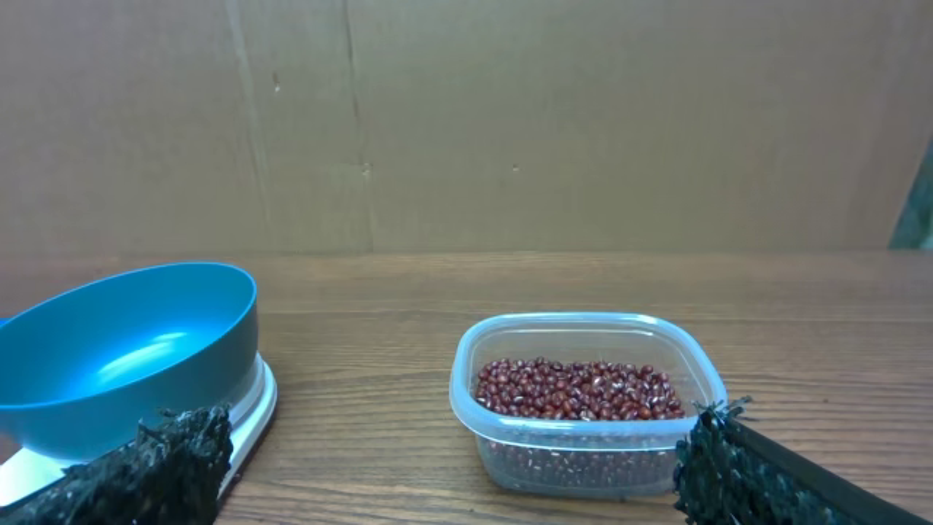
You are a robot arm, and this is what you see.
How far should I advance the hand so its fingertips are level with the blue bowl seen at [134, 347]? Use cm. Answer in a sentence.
The forward distance from the fingertips along the tool axis to the blue bowl seen at [134, 347] is 23.7 centimeters.
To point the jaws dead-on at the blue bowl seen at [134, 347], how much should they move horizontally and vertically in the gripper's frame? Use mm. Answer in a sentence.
Move the gripper 262 millimeters to the left and 147 millimeters down.
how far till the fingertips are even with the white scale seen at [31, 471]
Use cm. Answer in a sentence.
Measured along the approach axis, the fingertips are short of the white scale seen at [31, 471] by 14.5 centimeters.
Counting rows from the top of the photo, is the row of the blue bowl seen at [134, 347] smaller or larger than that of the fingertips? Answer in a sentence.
The row number is smaller for the blue bowl seen at [134, 347].
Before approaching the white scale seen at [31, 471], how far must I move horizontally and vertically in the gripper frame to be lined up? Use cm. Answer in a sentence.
Move the gripper 27.9 centimeters to the left and 17.8 centimeters down.
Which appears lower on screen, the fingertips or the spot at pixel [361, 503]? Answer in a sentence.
The spot at pixel [361, 503] is lower in the image.
